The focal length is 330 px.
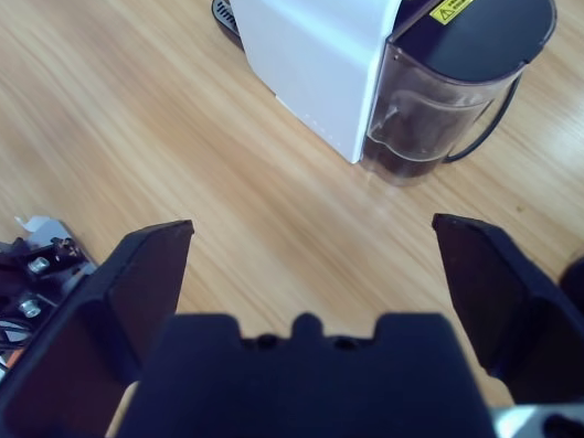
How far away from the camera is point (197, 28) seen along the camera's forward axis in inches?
16.98

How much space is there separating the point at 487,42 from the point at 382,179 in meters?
0.172

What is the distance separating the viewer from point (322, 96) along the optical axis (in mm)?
300

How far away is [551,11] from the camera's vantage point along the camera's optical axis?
0.637 feet

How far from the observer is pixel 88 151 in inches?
15.57

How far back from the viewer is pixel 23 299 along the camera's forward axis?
1.000 feet

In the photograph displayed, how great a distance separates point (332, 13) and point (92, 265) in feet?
1.067

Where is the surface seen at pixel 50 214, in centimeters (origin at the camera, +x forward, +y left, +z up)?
(37.8, 27.1, 0.5)

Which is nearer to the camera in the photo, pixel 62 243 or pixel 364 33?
pixel 364 33

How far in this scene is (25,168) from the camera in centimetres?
39.7

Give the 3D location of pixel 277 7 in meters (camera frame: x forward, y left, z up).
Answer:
(0.257, 0.011, 0.160)

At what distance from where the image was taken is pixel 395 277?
324 millimetres

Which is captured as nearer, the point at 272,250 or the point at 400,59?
the point at 400,59

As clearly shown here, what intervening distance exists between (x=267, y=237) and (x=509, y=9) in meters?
0.263

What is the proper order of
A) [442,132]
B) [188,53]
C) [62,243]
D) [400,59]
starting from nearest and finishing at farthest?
[400,59], [442,132], [62,243], [188,53]

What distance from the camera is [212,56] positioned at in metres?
0.417

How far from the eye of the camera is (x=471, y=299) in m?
0.099

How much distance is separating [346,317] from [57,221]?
0.325m

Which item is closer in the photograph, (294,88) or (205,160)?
(294,88)

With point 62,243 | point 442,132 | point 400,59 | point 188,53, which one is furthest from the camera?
point 188,53

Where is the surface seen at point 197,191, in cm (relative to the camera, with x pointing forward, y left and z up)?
(37.0, 10.5, 3.0)

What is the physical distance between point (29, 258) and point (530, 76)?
0.566m
